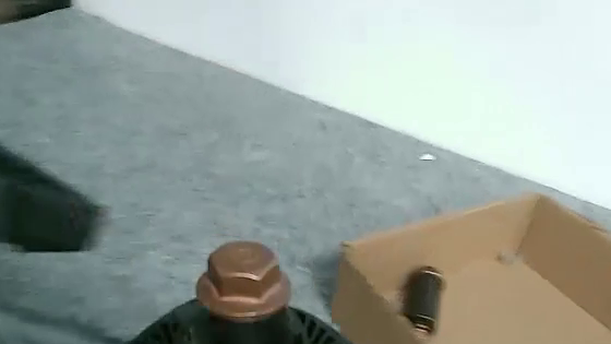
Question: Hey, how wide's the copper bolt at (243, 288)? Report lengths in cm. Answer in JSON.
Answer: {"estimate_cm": 1.9}

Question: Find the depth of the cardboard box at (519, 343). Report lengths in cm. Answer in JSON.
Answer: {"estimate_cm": 27.3}

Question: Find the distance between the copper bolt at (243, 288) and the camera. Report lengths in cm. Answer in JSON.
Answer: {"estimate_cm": 9.6}

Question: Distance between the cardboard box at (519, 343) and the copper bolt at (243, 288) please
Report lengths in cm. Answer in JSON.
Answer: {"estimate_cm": 23.3}

